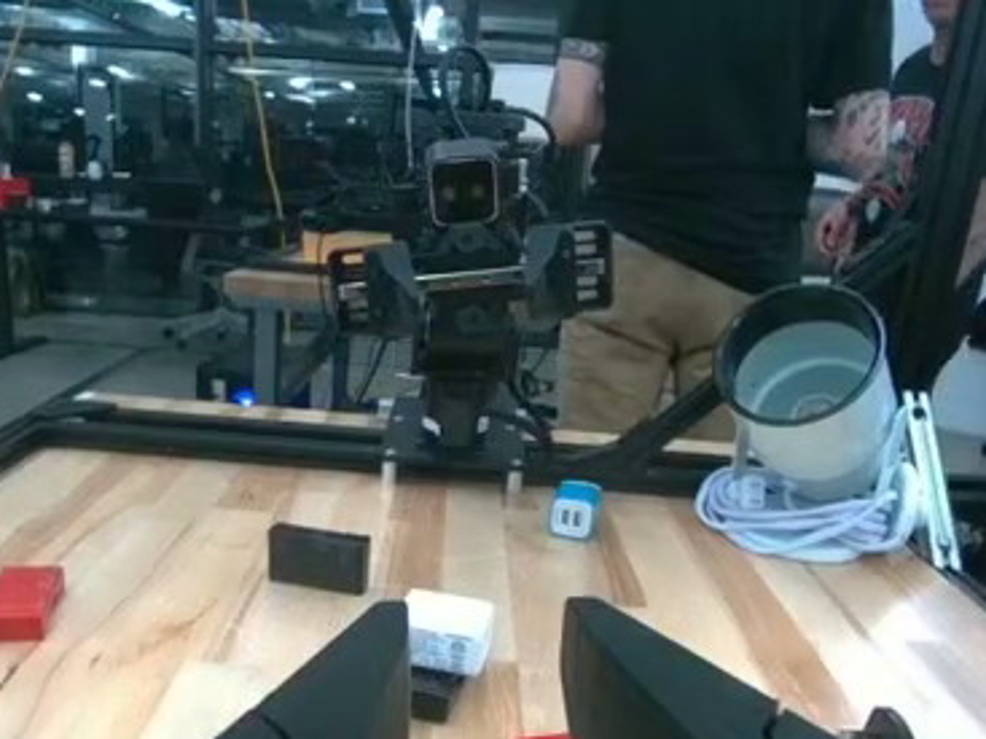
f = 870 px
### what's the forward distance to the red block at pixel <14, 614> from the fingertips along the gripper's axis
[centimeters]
31.4 cm.

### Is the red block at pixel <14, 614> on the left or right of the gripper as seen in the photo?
Left.

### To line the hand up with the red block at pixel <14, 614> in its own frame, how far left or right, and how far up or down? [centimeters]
Left by 22.6 cm; down by 16.6 cm.

